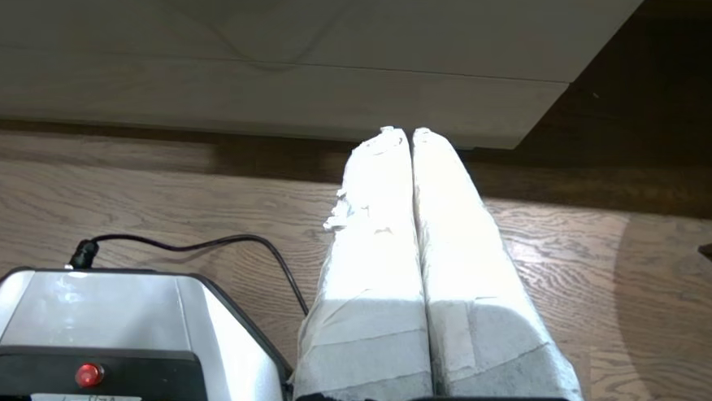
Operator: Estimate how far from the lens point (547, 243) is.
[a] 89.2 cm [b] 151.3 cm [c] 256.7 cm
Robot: a
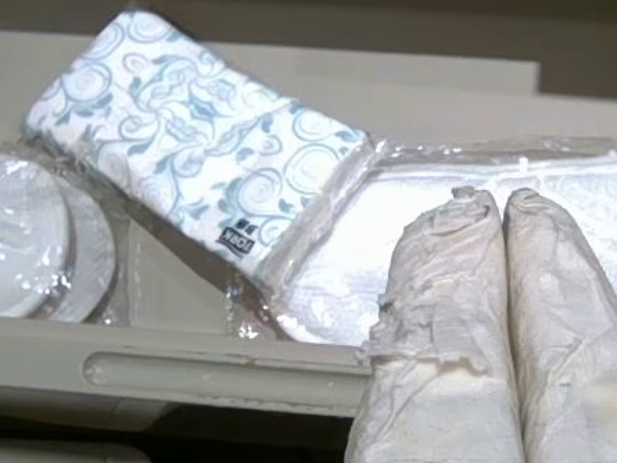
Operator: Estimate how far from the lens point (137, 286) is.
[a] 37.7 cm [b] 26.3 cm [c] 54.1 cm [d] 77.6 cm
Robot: c
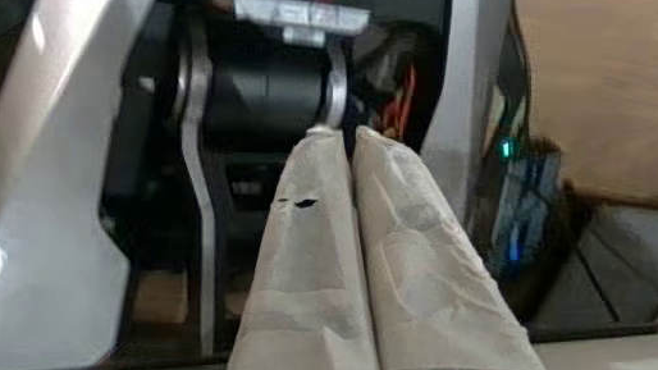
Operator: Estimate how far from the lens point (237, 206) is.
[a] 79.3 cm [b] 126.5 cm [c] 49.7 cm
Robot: a
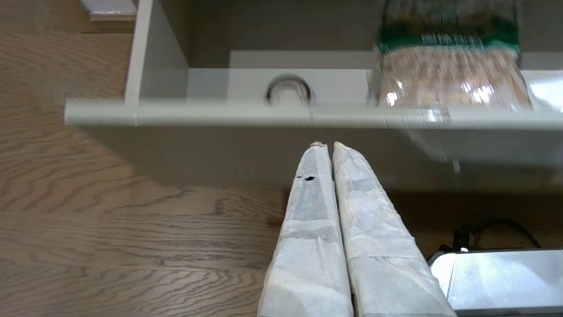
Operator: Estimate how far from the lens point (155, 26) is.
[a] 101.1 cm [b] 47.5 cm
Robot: b
